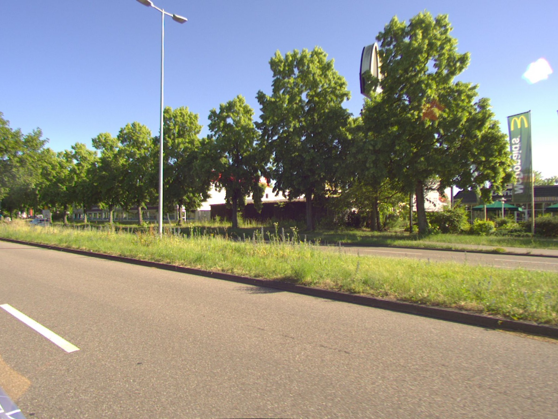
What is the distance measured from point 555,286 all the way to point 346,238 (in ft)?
73.2

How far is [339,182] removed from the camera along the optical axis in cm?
2598

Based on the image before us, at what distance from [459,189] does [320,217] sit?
20002mm

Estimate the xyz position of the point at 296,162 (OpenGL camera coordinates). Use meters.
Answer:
(1.44, 3.88, -29.39)

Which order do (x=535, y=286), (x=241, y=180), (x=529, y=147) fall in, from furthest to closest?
(x=241, y=180)
(x=529, y=147)
(x=535, y=286)

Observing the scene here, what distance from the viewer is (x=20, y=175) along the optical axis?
2965 cm

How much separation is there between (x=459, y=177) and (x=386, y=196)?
14.7 m

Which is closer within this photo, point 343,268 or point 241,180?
point 343,268

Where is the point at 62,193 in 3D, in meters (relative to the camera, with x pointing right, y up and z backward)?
(-38.58, 2.67, -59.97)

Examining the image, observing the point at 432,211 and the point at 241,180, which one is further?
the point at 241,180

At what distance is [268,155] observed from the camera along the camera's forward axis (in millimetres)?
31013

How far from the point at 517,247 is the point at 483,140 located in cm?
655

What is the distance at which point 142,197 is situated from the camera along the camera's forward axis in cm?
4842

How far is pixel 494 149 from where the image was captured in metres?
21.4

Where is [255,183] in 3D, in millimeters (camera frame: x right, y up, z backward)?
(-2607, 2820, -38147)

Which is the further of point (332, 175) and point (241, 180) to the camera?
point (241, 180)

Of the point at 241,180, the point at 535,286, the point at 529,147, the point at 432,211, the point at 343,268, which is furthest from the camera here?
the point at 241,180

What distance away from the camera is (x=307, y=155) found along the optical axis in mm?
28886

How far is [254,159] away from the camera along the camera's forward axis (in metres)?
35.3

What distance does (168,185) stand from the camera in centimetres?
4410

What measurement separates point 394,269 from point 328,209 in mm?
28011

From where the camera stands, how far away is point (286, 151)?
2992 centimetres

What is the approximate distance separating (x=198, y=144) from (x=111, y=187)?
16146 mm
